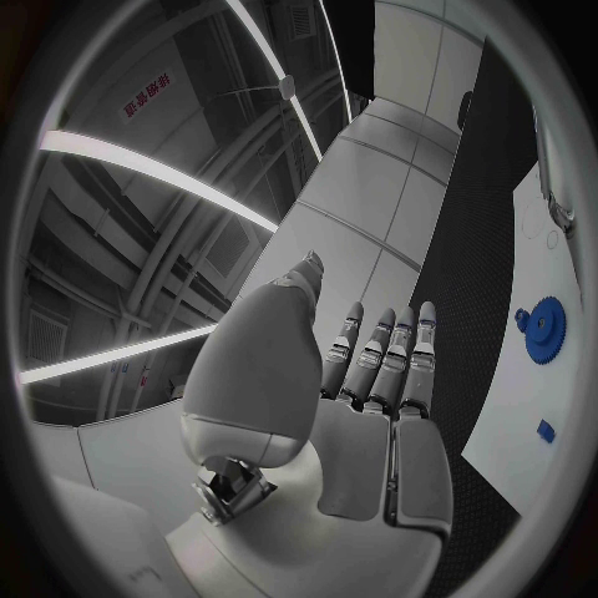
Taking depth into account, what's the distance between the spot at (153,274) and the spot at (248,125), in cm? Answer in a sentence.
The direct distance between the spot at (153,274) and the spot at (248,125) works out to 226.2 centimeters.
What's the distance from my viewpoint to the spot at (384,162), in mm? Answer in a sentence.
Seen from the camera, the spot at (384,162) lies at a depth of 1369 millimeters.
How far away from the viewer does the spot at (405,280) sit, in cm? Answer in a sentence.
From the lens, the spot at (405,280) is about 106.5 centimeters away.
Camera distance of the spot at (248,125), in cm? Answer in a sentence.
From where the picture was taken, the spot at (248,125) is about 207.7 centimeters away.
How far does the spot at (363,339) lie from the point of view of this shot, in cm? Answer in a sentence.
The camera sees the spot at (363,339) at a depth of 100.0 centimeters.
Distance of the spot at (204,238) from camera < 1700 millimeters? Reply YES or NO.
NO
